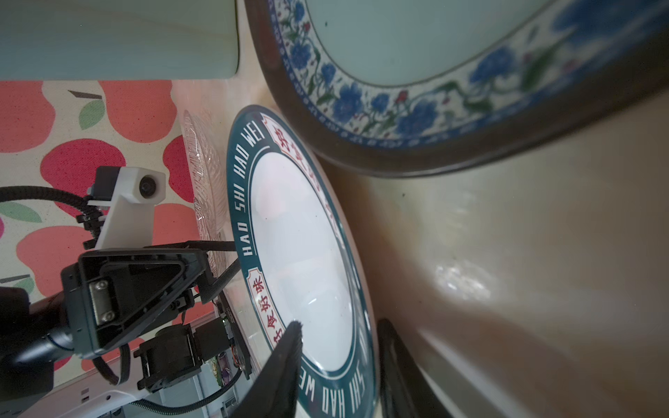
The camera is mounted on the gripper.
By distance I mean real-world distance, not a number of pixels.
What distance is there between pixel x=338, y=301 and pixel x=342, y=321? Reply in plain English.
Between pixel x=338, y=301 and pixel x=342, y=321, the distance is 0.010 metres.
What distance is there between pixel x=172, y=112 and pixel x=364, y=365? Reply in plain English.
Between pixel x=172, y=112 and pixel x=364, y=365, the distance is 0.690 metres.
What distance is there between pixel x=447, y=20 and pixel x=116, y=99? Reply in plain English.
Between pixel x=447, y=20 and pixel x=116, y=99, the distance is 0.701 metres.
